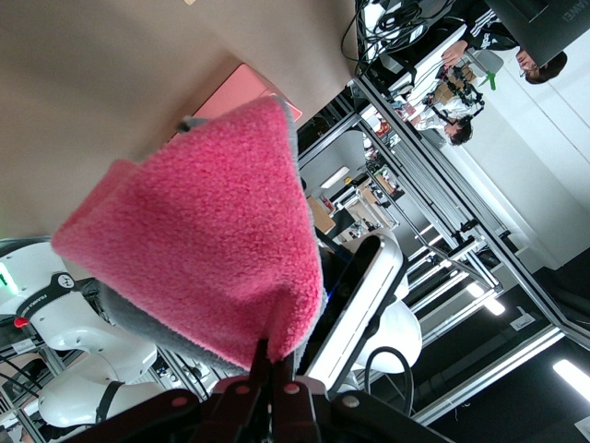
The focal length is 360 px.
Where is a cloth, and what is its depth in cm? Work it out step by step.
Position in the image: (203, 231)
Edge pixels: (157, 319), (290, 118)
Span in pixels = sqrt((290 - 157)^2 + (319 - 118)^2) = 241 px
Actual span ≈ 10.5 cm
Depth = focal length * actual span / span in pixels = 360 * 10.5 / 241 = 15.7 cm
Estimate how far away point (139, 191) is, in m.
0.143
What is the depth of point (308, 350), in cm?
21.6
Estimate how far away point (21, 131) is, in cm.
54.0
